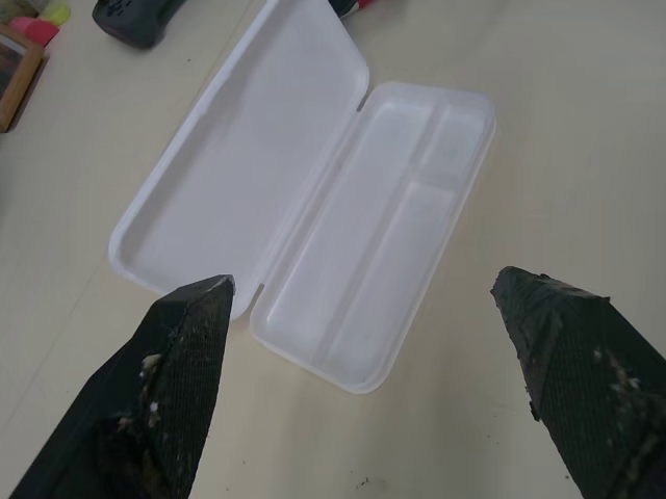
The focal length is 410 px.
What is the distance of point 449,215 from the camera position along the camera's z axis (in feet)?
0.811

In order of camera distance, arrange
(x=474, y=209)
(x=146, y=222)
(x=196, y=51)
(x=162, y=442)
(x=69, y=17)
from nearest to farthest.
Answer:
(x=162, y=442) → (x=146, y=222) → (x=474, y=209) → (x=196, y=51) → (x=69, y=17)

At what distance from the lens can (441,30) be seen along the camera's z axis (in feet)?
1.024

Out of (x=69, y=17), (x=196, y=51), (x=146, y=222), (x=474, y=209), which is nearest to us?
(x=146, y=222)

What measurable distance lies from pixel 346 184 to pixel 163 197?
11.6 cm

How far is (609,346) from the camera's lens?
6.5cm

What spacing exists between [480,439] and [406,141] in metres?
0.181

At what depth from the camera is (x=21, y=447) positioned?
0.291m

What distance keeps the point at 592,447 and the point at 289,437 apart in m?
0.191

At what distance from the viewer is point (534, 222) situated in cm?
23.3

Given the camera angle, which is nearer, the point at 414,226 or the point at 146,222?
the point at 146,222

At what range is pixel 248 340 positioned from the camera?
26.1cm

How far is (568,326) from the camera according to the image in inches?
2.87

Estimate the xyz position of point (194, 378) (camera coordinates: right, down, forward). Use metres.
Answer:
(-0.025, 0.023, 0.075)

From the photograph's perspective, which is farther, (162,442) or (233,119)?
(233,119)

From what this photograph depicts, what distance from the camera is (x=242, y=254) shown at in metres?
0.245

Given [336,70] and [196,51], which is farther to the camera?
[196,51]

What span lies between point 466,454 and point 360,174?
0.568 feet

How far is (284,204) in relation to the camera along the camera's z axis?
26.0 centimetres

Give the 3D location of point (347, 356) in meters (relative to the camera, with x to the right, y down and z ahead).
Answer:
(0.008, 0.058, 0.236)

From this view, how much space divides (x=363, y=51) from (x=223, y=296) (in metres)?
0.292

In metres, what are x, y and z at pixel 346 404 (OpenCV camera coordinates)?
(0.007, 0.084, 0.228)

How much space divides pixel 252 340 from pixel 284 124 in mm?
134
